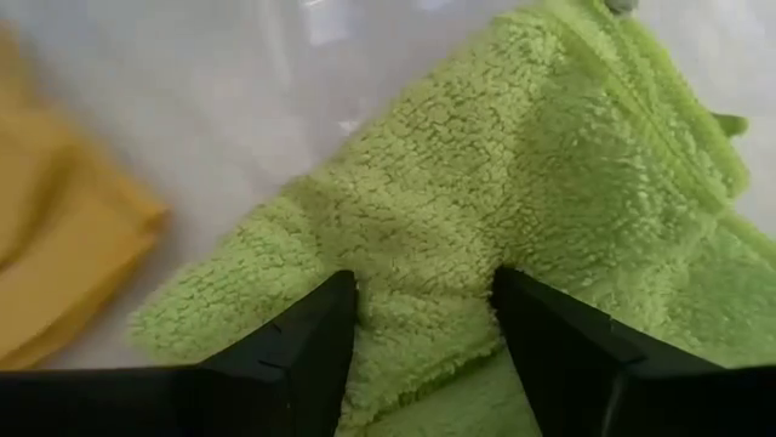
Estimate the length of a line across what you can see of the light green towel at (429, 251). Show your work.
Real size ≈ 16.8 cm
Edge pixels: (133, 342), (739, 157)
Apparent size = √((739 − 133)² + (342 − 157)²) = 634 px
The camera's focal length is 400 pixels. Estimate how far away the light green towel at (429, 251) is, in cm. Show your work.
Distance = focal length × real size ÷ apparent size = 400 × 16.8 ÷ 634 = 10.6 cm
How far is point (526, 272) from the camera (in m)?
0.11
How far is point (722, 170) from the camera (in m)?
0.10
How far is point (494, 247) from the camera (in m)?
0.11
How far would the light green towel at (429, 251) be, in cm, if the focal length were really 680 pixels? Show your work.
Distance = focal length × real size ÷ apparent size = 680 × 16.8 ÷ 634 = 18.0 cm
